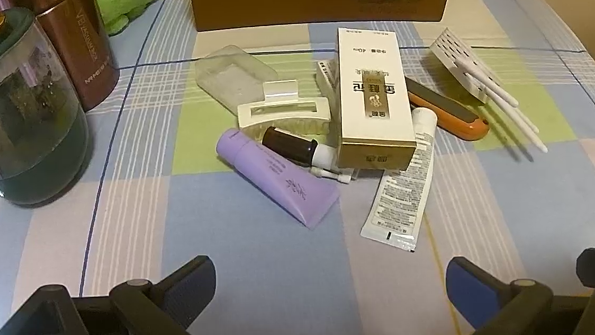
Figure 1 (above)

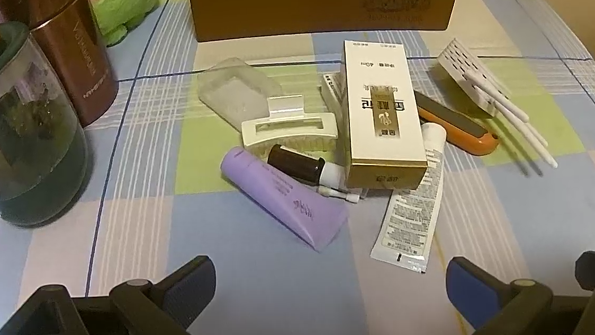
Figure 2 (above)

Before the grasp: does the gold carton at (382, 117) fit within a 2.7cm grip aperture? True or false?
false
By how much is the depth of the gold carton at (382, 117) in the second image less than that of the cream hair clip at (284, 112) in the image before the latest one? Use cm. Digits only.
5
